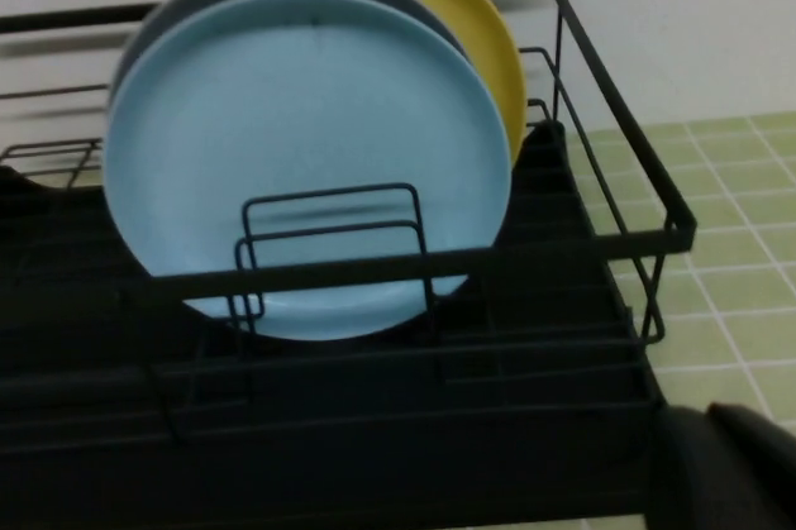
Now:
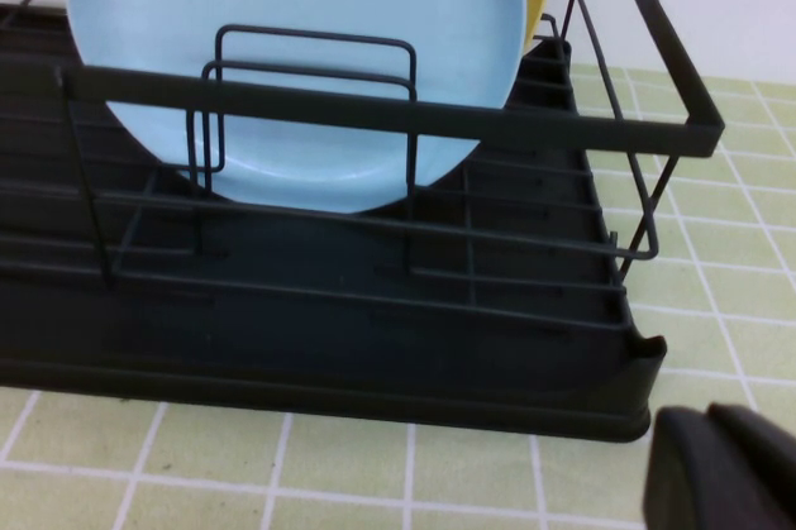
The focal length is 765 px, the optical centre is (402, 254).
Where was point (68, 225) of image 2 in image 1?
[139, 390]
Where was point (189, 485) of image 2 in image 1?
out of view
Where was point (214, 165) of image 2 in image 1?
[256, 311]
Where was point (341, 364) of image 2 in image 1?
[397, 482]
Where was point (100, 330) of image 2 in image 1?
[181, 486]
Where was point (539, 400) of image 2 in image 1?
[582, 486]
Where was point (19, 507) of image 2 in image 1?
out of view
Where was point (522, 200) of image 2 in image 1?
[537, 290]
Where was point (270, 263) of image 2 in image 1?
[319, 394]
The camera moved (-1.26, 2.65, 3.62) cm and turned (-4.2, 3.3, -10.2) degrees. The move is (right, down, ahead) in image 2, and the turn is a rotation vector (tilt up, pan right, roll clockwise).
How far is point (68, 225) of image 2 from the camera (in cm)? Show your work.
Same point in image 1: (139, 390)
Lens distortion: small
With the camera's turn undone = (139, 390) rotated by (4.2, -3.3, 10.2) degrees = (76, 282)
Shift in y = 282 − 225 = 57 px
Pixels from centre = 282 − 254 = 28 px
Depth = (focal length × move down − pixels from centre × move ahead) / shift = (765 × 2.65 − 28 × 3.62) / 57 = (2027.25 − 101.36) / 57 = 1925.89 / 57 = 33.8 cm
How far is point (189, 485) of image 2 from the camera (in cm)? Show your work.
Same point in image 1: out of view, so can't triangulate
Depth ≈ 26.4 cm
